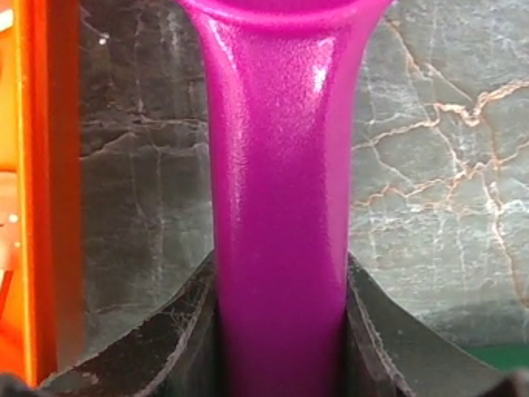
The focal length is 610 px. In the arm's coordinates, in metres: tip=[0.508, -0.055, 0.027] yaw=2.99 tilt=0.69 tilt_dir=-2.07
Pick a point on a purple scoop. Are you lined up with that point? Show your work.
Purple scoop: at (279, 121)
Spot straight below the gripper: (273, 252)
Offset right in the picture ≈ -0.012 m
Offset up in the picture ≈ 0.041 m
Picture right, in the arm's axes = (cos(yaw), sin(yaw)) = (cos(2.99), sin(2.99)) = (-0.989, 0.151)
Picture up, in the arm's axes = (-sin(yaw), cos(yaw)) = (-0.151, -0.989)
Move = offset right × picture right + offset up × picture up = -0.012 × (-0.989, 0.151) + 0.041 × (-0.151, -0.989) = (0.006, -0.042) m
Goal = tip + move = (0.508, -0.055) + (0.006, -0.042) = (0.514, -0.097) m
Distance to move = √(0.006² + (-0.042)²) = 0.042 m
Lined up (within 0.02 m)? 0.042 ≥ 0.02, so no
